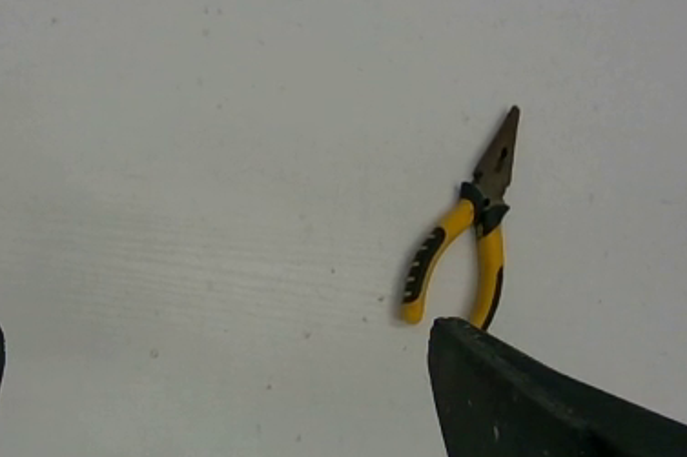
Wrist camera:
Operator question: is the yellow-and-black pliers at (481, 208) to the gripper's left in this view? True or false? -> False
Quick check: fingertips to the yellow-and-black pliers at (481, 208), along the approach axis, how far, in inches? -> 8 in in the pointing direction.
